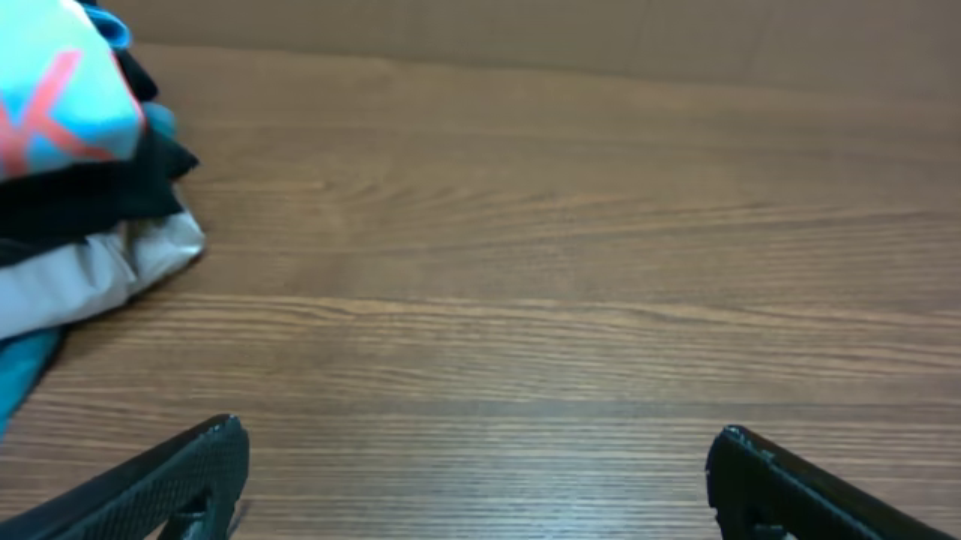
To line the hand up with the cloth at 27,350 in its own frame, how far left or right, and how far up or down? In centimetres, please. It's 22.6 centimetres left and 6.9 centimetres down in the gripper's frame.
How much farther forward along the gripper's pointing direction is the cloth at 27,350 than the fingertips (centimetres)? Approximately 12.7 centimetres.
